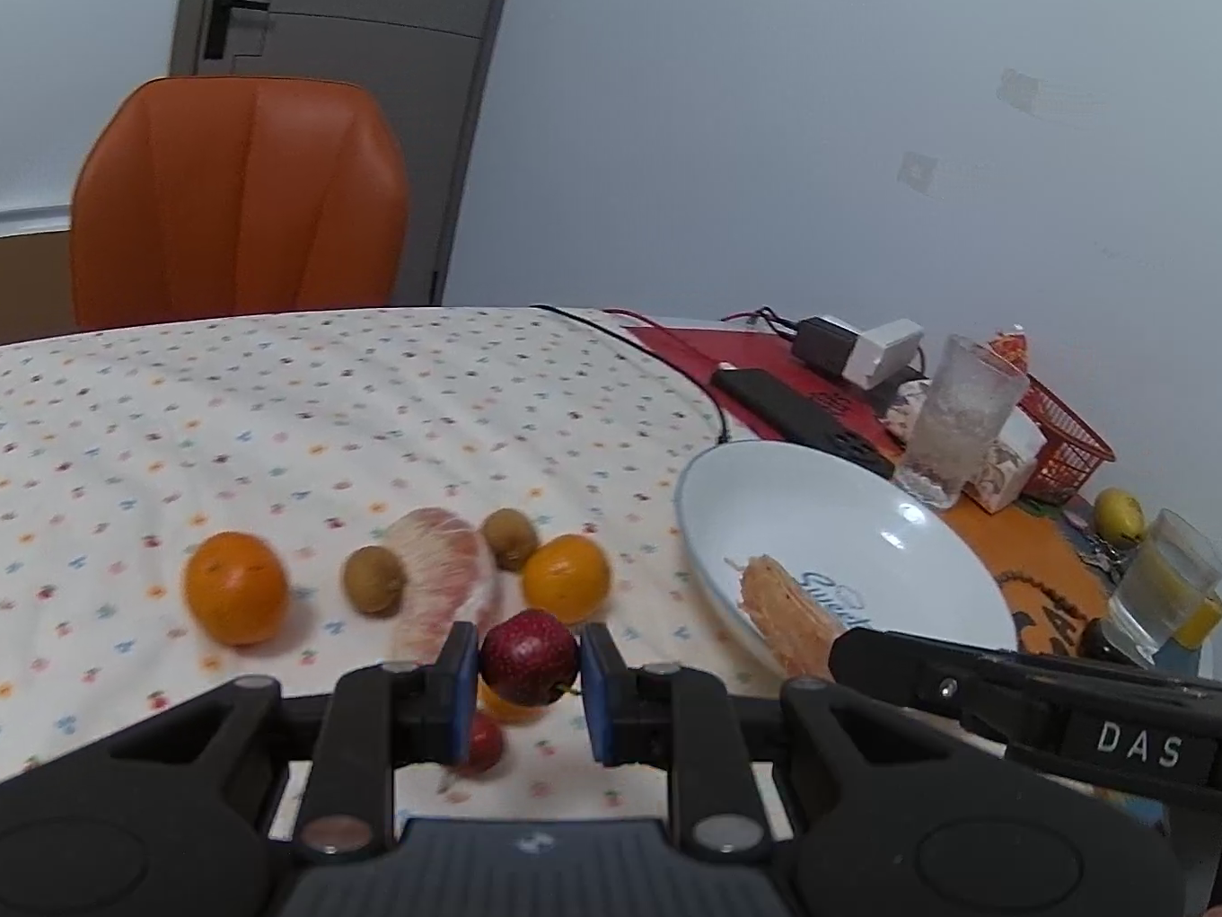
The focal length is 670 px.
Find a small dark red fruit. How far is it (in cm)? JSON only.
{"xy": [529, 655], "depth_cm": 13.9}
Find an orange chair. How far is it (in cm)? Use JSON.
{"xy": [240, 195], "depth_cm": 82.9}
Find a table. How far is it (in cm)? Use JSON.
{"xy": [48, 438], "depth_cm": 30.2}
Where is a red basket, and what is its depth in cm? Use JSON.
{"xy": [1066, 438], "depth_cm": 48.8}
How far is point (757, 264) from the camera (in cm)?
103.3
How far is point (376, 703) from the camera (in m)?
0.091
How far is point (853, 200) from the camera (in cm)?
84.9
